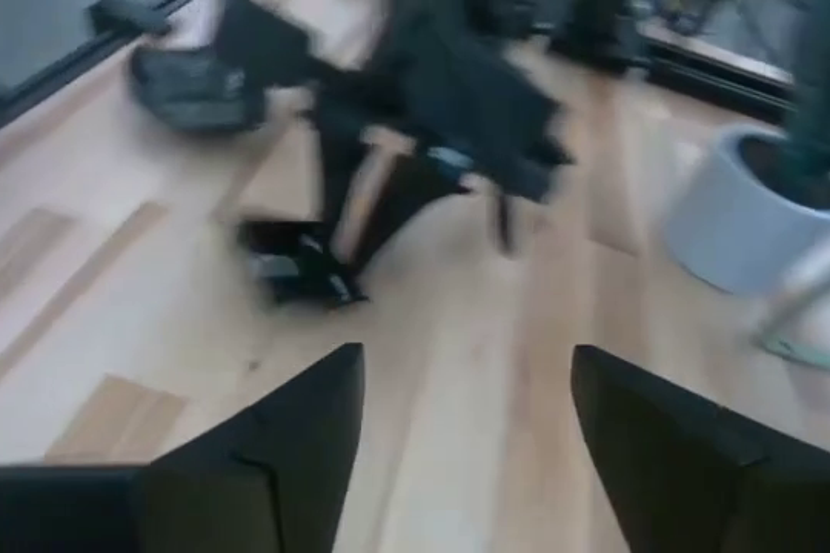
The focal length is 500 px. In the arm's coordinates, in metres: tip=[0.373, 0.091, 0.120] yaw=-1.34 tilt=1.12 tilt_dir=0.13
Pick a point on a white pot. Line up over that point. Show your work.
White pot: at (740, 232)
Going straight down, the gripper lands at: (380, 538)
Error right in the picture ≈ 0.211 m
Error up in the picture ≈ 0.178 m
Picture right, in the arm's axes = (cos(yaw), sin(yaw)) = (cos(-1.34), sin(-1.34)) = (0.229, -0.973)
Picture up, in the arm's axes = (-sin(yaw), cos(yaw)) = (0.973, 0.229)
Move = error right × picture right + error up × picture up = 0.211 × (0.229, -0.973) + 0.178 × (0.973, 0.229) = (0.222, -0.165) m
Target = tip + move = (0.373, 0.091) + (0.222, -0.165) = (0.595, -0.074) m
Distance to move = √(0.222² + (-0.165)²) = 0.277 m
Already lined up (within 0.02 m)? 0.277 ≥ 0.02, so no
